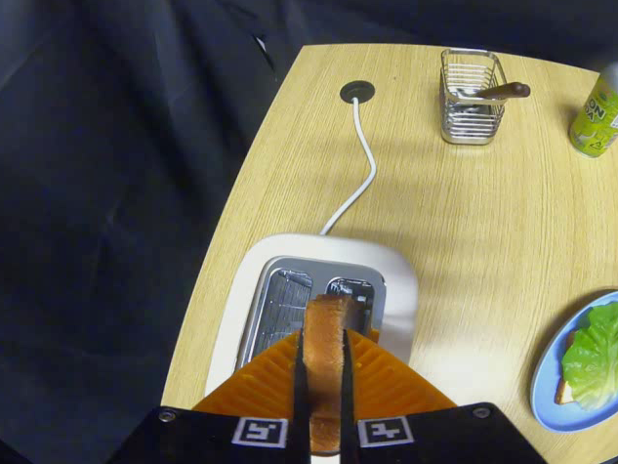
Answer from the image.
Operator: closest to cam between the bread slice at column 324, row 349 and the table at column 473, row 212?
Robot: The bread slice.
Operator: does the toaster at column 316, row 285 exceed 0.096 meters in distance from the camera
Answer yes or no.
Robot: Yes.
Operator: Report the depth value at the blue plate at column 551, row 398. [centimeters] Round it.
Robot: Around 22 centimeters.
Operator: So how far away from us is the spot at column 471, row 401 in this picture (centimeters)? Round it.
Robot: Around 27 centimeters.
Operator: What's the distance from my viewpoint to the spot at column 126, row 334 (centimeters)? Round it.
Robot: Around 65 centimeters.
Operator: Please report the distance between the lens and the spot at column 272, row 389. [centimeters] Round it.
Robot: Around 10 centimeters.
